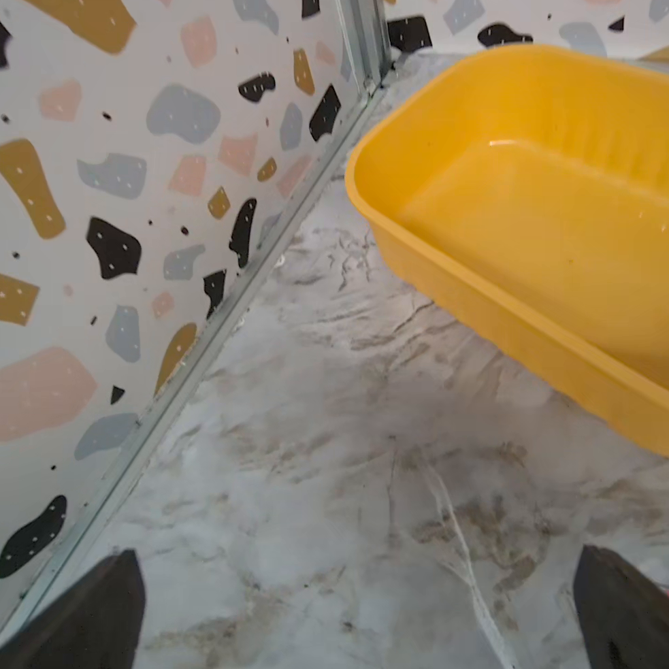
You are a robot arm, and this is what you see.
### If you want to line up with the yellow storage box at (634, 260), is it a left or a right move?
Right, that's it.

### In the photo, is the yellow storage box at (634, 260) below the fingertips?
No.

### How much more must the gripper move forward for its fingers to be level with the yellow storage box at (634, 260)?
7.4 in or so.

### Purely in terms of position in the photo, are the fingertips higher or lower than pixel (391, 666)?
The fingertips are higher in the photo.

